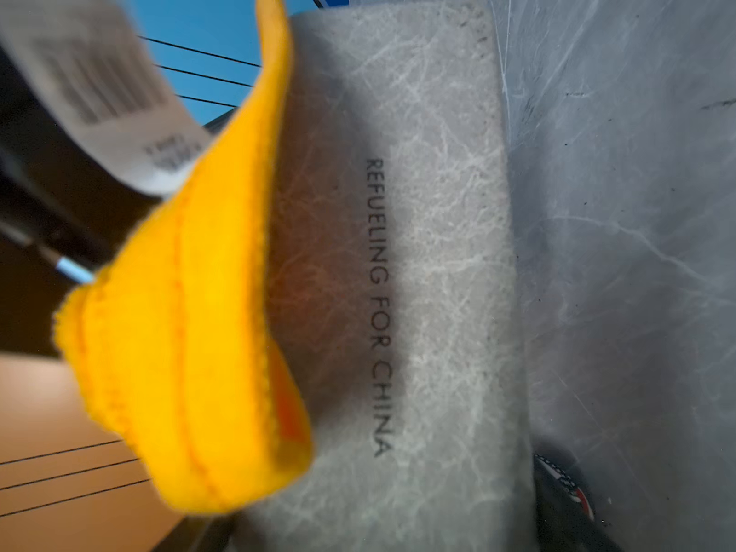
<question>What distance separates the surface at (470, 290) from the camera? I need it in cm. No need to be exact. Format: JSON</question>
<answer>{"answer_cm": 8}</answer>
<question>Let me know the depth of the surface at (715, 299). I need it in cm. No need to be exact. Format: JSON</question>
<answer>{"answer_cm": 13}</answer>
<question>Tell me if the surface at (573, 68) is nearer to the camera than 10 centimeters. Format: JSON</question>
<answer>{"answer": false}</answer>
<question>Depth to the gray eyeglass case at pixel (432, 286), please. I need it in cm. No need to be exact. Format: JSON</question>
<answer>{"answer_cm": 8}</answer>
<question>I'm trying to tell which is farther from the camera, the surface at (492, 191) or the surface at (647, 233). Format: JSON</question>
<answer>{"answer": "surface at (647, 233)"}</answer>
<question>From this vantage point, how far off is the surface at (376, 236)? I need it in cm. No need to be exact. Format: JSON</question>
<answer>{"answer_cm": 8}</answer>
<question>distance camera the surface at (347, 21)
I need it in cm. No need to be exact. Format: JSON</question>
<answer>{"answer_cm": 9}</answer>
